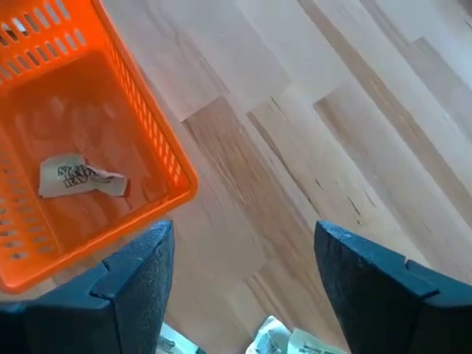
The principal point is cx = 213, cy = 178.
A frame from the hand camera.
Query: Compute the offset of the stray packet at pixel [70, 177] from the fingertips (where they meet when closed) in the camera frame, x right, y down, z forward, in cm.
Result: (-11.1, -2.0, 10.7)
